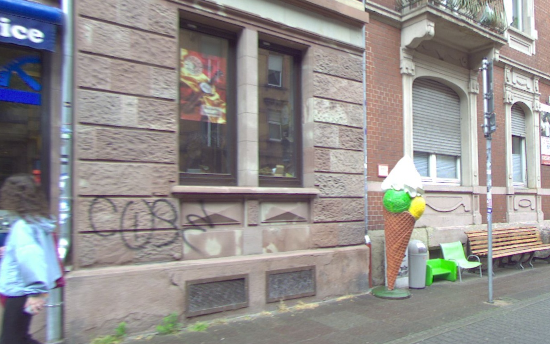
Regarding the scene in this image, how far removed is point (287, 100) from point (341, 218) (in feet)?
6.17

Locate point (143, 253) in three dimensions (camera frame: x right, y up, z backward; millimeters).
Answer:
(-1393, -850, -4967)

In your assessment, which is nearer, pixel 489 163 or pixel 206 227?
pixel 206 227

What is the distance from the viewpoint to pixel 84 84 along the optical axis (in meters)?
4.82

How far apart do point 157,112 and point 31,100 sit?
3.84 feet

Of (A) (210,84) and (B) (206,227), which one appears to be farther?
(A) (210,84)

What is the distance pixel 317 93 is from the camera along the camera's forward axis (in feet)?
21.0

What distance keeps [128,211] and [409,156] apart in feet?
15.8

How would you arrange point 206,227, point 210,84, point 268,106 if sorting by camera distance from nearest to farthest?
point 206,227 → point 210,84 → point 268,106

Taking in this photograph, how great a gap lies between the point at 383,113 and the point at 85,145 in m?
4.62

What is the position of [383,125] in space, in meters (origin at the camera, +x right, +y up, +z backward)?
(1.83, 0.76, -7.38)

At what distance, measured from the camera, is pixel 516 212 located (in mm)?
9454

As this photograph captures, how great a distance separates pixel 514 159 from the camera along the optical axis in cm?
1026

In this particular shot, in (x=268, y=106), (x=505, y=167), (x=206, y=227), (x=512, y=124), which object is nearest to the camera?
(x=206, y=227)

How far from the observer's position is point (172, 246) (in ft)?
16.9

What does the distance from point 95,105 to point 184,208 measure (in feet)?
4.58

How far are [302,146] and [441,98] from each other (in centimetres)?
372

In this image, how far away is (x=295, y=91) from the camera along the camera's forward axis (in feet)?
21.6

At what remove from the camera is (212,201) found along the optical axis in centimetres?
551

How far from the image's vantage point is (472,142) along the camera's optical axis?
8732 millimetres

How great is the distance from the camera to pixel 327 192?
6435mm

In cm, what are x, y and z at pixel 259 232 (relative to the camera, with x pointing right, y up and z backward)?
(-19, -76, -581)
